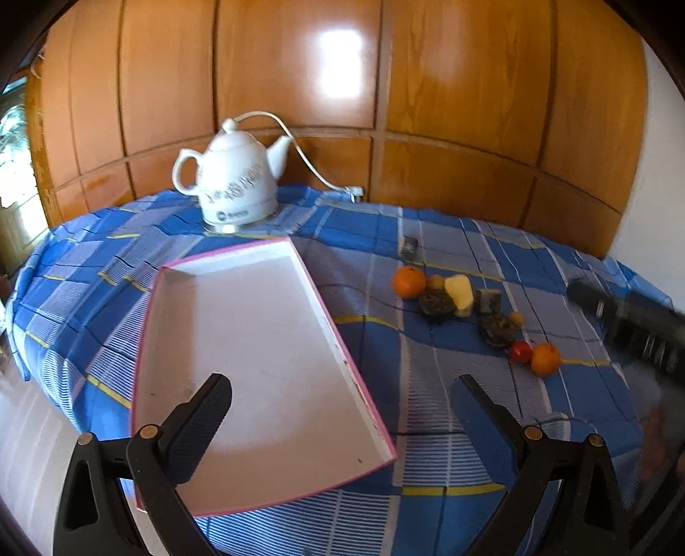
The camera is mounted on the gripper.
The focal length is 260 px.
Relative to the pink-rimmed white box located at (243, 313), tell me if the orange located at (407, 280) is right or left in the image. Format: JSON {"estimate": "right"}
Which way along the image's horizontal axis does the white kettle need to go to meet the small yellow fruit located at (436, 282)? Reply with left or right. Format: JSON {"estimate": "right"}
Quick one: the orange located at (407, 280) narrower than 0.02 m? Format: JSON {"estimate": false}
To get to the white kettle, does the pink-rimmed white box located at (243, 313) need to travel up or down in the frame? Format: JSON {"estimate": "up"}
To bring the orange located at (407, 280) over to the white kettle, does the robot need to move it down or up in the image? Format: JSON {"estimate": "up"}
